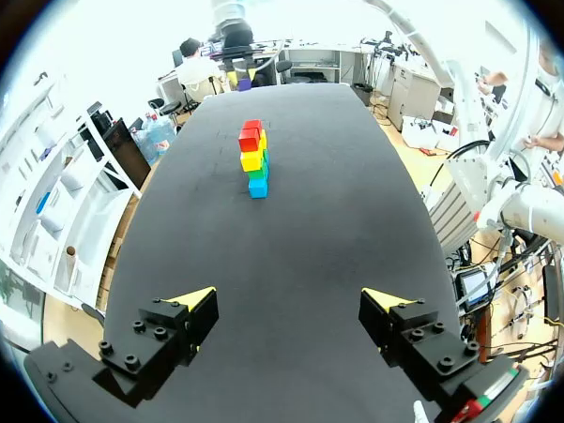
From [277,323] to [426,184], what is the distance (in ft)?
5.660

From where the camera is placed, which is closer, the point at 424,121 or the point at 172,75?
the point at 424,121

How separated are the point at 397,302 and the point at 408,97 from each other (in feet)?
7.269

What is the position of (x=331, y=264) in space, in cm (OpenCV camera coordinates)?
(7.7, 8.3, 29.2)

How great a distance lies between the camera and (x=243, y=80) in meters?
0.391

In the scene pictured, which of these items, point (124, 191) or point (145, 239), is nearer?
point (145, 239)

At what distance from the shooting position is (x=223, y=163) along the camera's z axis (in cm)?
46.6

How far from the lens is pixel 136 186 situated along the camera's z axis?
1567mm

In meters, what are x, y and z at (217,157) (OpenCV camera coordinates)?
(-0.170, -0.144, 0.487)

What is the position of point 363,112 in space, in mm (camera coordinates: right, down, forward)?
(279, -348, 582)

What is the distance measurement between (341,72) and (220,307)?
126.65 inches

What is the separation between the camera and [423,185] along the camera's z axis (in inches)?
53.57

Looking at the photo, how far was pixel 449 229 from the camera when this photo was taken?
0.521 meters

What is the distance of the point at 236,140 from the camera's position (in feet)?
1.724

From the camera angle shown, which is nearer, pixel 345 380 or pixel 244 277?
pixel 345 380

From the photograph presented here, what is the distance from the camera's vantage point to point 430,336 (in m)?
0.047

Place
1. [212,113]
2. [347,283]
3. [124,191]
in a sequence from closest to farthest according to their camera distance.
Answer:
[347,283]
[212,113]
[124,191]

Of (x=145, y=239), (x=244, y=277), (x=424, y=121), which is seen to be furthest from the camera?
(x=424, y=121)

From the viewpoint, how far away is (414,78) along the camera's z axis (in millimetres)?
1269

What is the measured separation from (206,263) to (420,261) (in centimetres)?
37.1

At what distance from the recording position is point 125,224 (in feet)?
4.572

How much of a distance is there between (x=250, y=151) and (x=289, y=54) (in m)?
2.861

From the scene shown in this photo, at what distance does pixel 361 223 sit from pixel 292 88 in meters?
0.707
